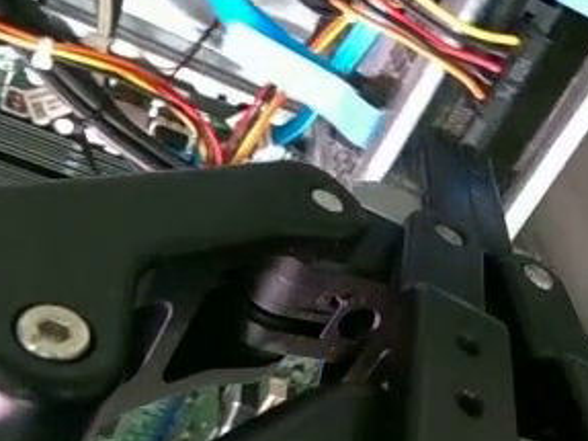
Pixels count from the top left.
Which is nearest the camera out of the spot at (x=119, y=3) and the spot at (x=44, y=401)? spot at (x=44, y=401)
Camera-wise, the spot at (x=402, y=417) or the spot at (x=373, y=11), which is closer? spot at (x=402, y=417)
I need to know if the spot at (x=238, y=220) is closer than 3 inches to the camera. No.
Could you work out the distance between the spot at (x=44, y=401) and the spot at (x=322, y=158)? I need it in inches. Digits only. 8.4
